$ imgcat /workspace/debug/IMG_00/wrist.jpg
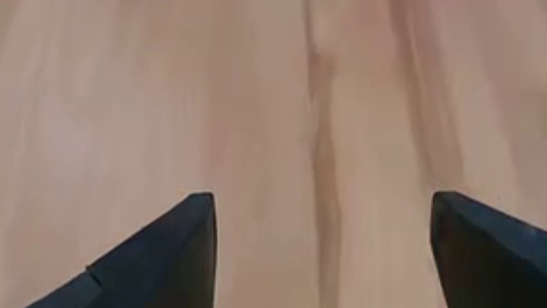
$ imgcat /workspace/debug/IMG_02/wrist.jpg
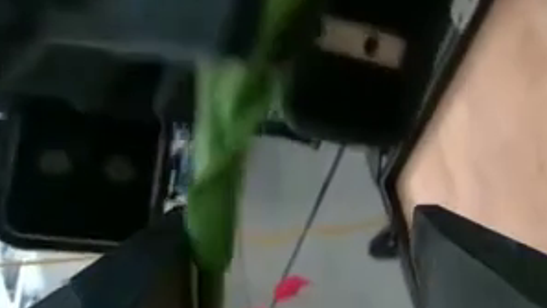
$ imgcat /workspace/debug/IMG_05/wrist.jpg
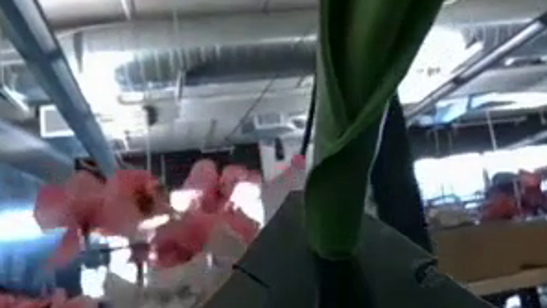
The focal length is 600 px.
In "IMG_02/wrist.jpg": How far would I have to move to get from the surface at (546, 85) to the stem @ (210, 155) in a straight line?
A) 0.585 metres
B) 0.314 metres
A)
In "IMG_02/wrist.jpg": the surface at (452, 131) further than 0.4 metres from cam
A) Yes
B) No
A)
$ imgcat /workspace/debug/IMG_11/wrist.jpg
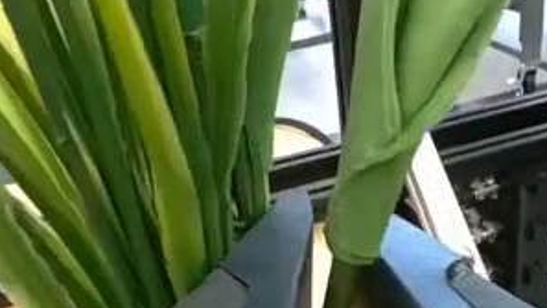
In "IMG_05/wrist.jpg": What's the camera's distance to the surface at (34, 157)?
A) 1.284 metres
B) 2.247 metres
A)
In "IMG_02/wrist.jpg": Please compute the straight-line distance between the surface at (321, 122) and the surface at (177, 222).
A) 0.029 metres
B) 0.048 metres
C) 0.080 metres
C)
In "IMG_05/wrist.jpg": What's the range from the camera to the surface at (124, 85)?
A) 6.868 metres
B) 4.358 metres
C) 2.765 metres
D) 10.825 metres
B)
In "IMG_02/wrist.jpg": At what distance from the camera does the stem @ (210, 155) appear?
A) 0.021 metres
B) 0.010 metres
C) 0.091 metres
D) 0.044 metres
C)
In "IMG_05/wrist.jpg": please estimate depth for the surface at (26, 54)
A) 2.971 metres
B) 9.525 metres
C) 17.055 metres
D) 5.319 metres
A)
